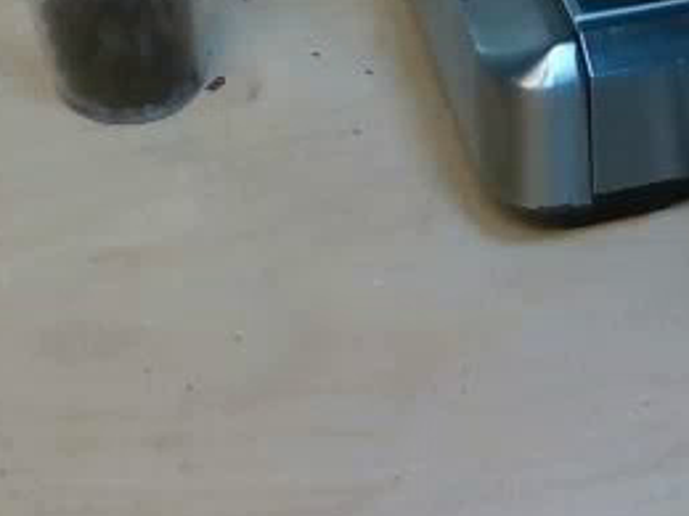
[request] What's the camera depth reading for the espresso machine at [533, 88] in centimeters? Tell me briefly.
[reply] That's 37.3cm.
[request] What's the range from the camera to the spot at pixel [319, 75] in centimeters? Tell me briefly.
[reply] About 44.6cm from the camera.
[request] How far is the pale bench at [427, 485] away from the spot at pixel [547, 459] in centimeters? Tell me briefly.
[reply] It's about 2.9cm.
[request] More than 20cm between the camera and the pale bench at [427, 485]?
[reply] Yes
